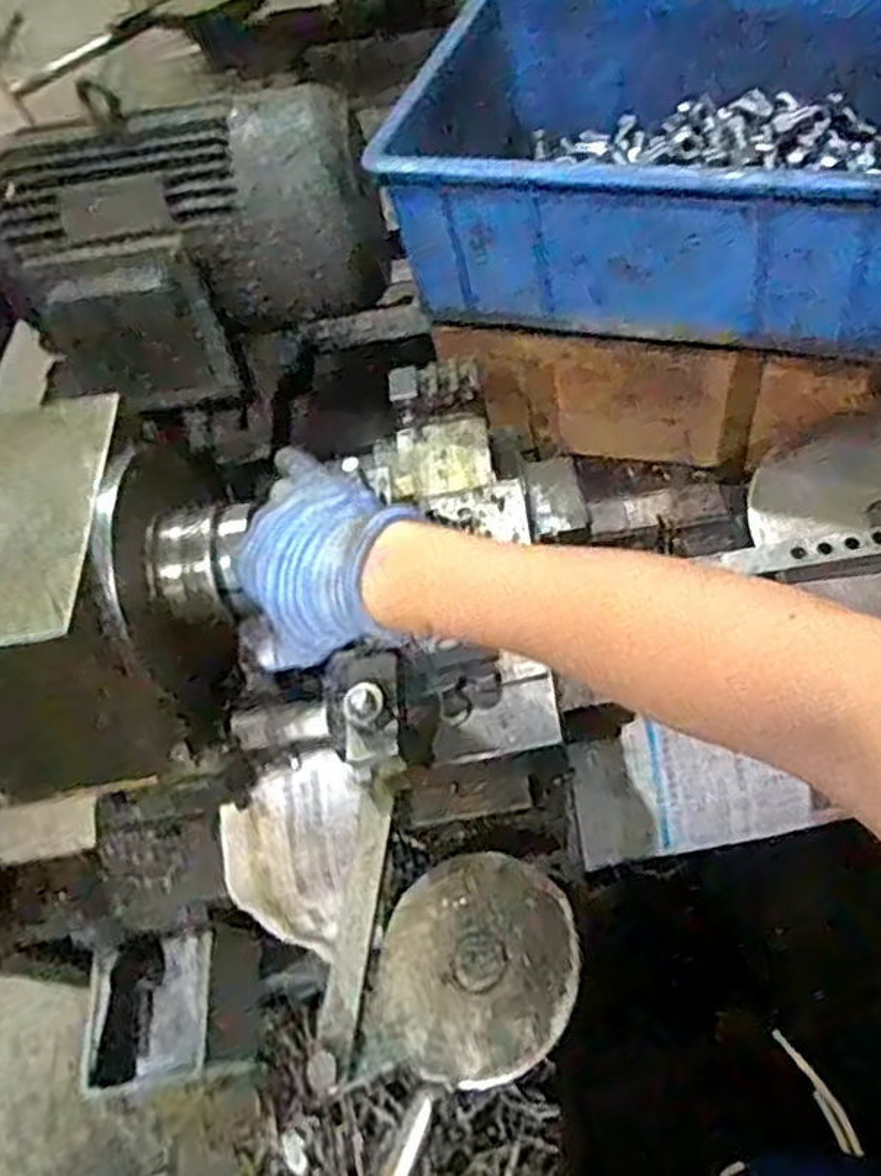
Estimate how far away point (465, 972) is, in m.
0.407
